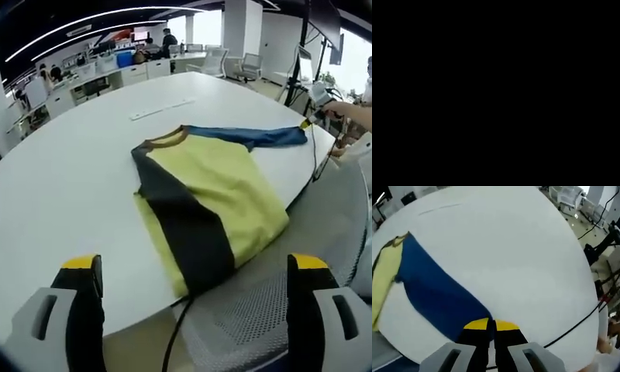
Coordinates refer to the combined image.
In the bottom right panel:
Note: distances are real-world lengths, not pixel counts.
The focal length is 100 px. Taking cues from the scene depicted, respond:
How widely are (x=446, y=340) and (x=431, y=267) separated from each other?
0.154m

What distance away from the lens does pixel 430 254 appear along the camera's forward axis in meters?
0.210

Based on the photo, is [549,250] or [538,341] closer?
[538,341]

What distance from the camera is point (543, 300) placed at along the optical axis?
0.161 metres

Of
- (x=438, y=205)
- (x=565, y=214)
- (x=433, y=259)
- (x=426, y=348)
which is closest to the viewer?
(x=426, y=348)

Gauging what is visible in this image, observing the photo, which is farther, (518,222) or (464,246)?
(518,222)

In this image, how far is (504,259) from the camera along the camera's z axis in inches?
7.73

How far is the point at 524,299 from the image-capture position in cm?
16.3

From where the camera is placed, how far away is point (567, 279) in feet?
0.576

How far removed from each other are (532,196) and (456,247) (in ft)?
1.607

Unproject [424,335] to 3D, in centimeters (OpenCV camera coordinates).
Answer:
(-13.4, 10.9, 13.1)

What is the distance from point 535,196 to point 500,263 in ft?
1.650

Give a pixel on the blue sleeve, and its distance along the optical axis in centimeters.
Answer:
[436, 296], 15.9 centimeters

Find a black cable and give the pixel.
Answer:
[575,326]

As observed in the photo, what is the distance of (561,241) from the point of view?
0.222 m

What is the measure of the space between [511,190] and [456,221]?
426mm

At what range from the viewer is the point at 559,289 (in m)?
0.168

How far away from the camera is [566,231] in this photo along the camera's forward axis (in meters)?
0.244

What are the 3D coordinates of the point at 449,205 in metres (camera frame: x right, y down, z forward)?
(-0.216, -0.341, 0.339)
